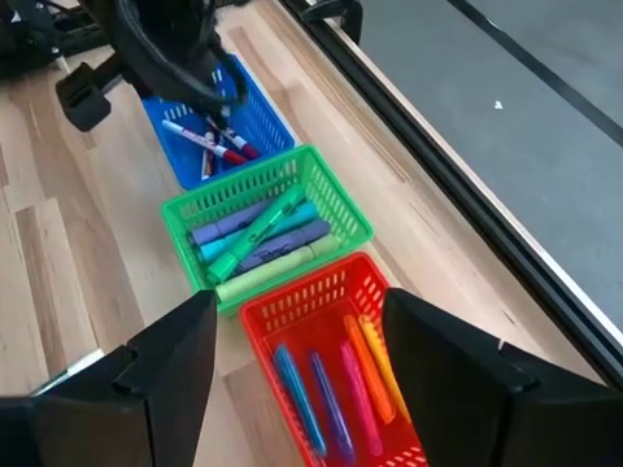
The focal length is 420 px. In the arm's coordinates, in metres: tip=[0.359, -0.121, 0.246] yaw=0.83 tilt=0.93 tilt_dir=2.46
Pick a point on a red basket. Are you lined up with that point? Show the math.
Red basket: pixel (291, 305)
Going straight down, the gripper lands at: (305, 432)
Gap right in the image ~ -0.007 m
Gap up in the image ~ 0.092 m
Image right, in the arm's axes = (cos(yaw), sin(yaw)) = (cos(0.83), sin(0.83)) = (0.675, 0.738)
Image up, in the arm's axes = (-sin(yaw), cos(yaw)) = (-0.738, 0.675)
Move = gap right * image right + gap up * image up = -0.007 * (0.675, 0.738) + 0.092 * (-0.738, 0.675) = (-0.073, 0.057) m
Target = tip + move = (0.359, -0.121) + (-0.073, 0.057) = (0.286, -0.064) m
Distance to move = sqrt((-0.073)**2 + 0.057**2) = 0.093 m
Lined up (within 0.02 m)? 0.093 >= 0.02, so no
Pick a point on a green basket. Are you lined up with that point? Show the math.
Green basket: pixel (340, 206)
Going straight down, the gripper lands at: (305, 432)
Gap right in the image ~ 0.040 m
Gap up in the image ~ 0.177 m
Image right, in the arm's axes = (cos(yaw), sin(yaw)) = (cos(0.83), sin(0.83)) = (0.675, 0.738)
Image up, in the arm's axes = (-sin(yaw), cos(yaw)) = (-0.738, 0.675)
Move = gap right * image right + gap up * image up = 0.040 * (0.675, 0.738) + 0.177 * (-0.738, 0.675) = (-0.104, 0.149) m
Target = tip + move = (0.359, -0.121) + (-0.104, 0.149) = (0.255, 0.028) m
Distance to move = sqrt((-0.104)**2 + 0.149**2) = 0.182 m
Lined up (within 0.02 m)? 0.182 >= 0.02, so no
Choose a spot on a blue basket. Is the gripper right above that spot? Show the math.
Blue basket: pixel (270, 117)
Going straight down, the gripper lands at: (305, 432)
Gap right in the image ~ -0.020 m
Gap up in the image ~ 0.277 m
Image right, in the arm's axes = (cos(yaw), sin(yaw)) = (cos(0.83), sin(0.83)) = (0.675, 0.738)
Image up, in the arm's axes = (-sin(yaw), cos(yaw)) = (-0.738, 0.675)
Move = gap right * image right + gap up * image up = -0.020 * (0.675, 0.738) + 0.277 * (-0.738, 0.675) = (-0.218, 0.172) m
Target = tip + move = (0.359, -0.121) + (-0.218, 0.172) = (0.141, 0.051) m
Distance to move = sqrt((-0.218)**2 + 0.172**2) = 0.278 m
Lined up (within 0.02 m)? 0.278 >= 0.02, so no
